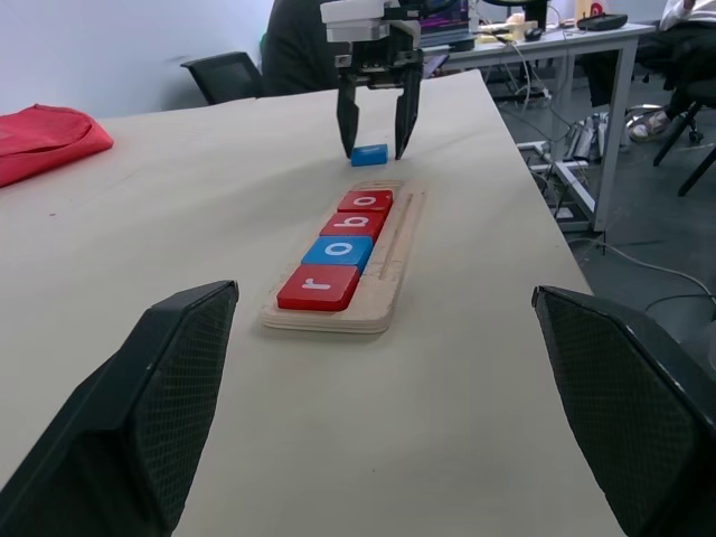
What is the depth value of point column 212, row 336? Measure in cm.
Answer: 8.5 cm.
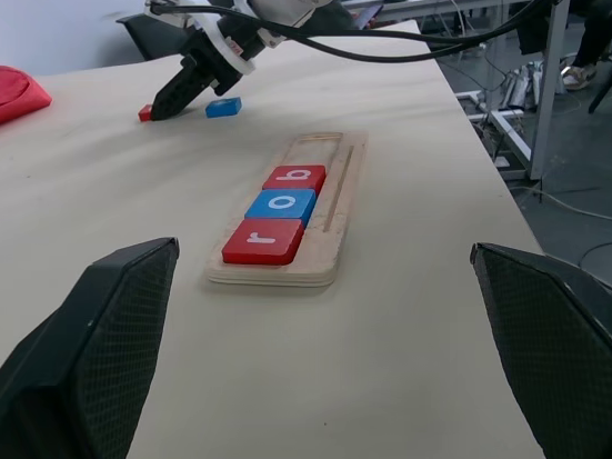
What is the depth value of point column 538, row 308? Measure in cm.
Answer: 7.6 cm.
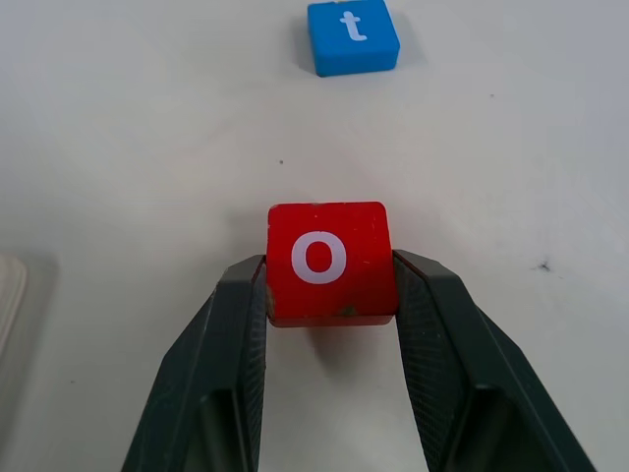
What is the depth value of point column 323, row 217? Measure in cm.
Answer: 10.3 cm.
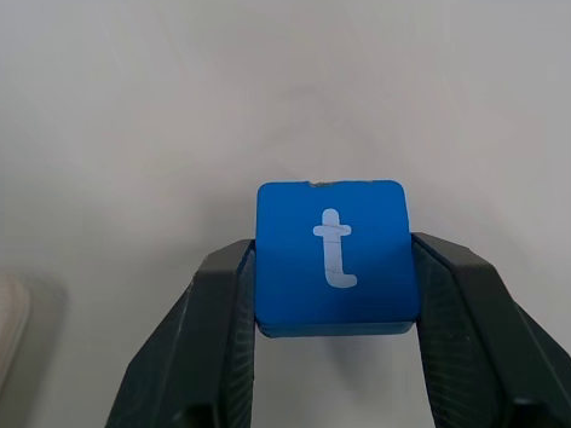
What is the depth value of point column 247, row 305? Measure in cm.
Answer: 8.1 cm.
